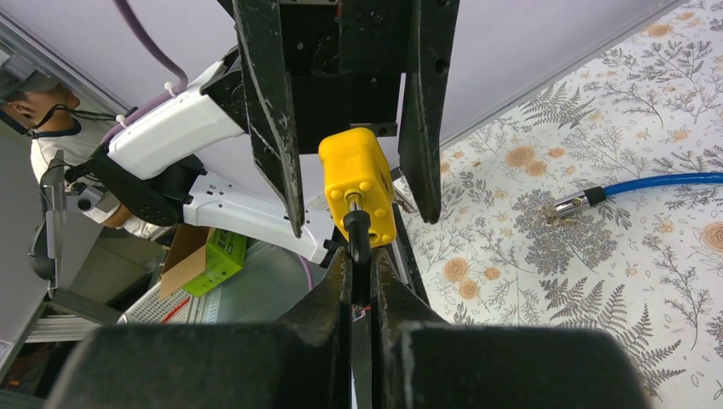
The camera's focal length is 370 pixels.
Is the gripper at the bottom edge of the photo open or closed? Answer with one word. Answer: Closed
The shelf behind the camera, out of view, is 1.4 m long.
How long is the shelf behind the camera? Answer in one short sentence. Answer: The shelf is 1.4 m long.
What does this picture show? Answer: A robot gripper holds a thin black-ended piece against a yellow block held by another robot arm, beside a surface with a leaf and flower pattern, with a person in the background.
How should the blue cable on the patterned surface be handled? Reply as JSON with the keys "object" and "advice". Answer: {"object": "blue cable", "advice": "Hold it by the firm end piece and avoid kinking or pulling hard on the cable."}
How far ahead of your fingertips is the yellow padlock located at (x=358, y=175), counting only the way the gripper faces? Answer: That'd be 3 cm.
